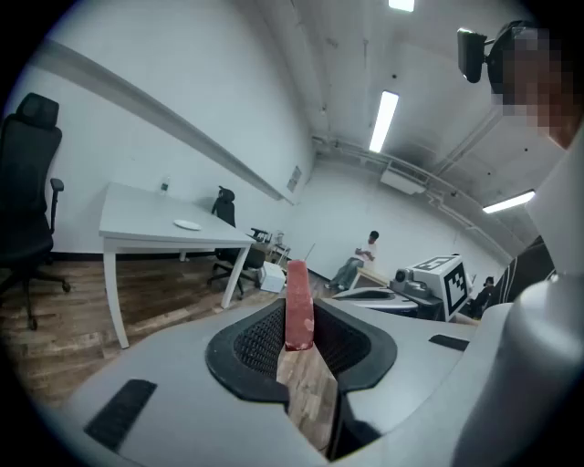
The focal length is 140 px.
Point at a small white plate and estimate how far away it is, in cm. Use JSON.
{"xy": [187, 226], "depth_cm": 69.7}
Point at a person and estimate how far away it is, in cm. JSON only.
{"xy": [358, 260], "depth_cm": 268.6}
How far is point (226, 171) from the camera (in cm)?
165.8
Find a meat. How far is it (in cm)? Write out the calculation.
Location: (299, 306)
Opposite edges: (285, 304), (312, 305)
Span in the image = √((312 - 285)² + (305 - 304)²) = 27 px
Physical span ≈ 2.0 cm
Distance from the camera = focal length · physical span / span in the image = 140 · 2.0 / 27 = 10.4 cm
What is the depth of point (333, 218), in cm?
334.9
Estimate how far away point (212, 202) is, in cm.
168.9
